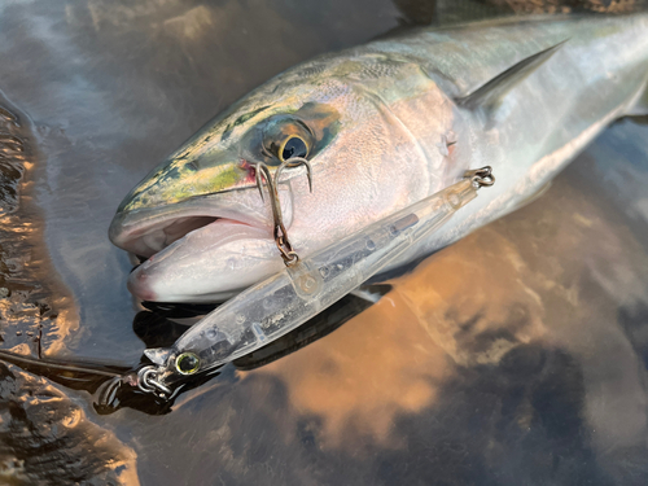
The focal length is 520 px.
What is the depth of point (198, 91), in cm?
23.5
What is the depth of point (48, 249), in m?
0.186
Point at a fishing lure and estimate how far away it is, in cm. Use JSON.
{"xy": [301, 289], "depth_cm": 15.9}
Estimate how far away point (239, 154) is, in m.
0.167
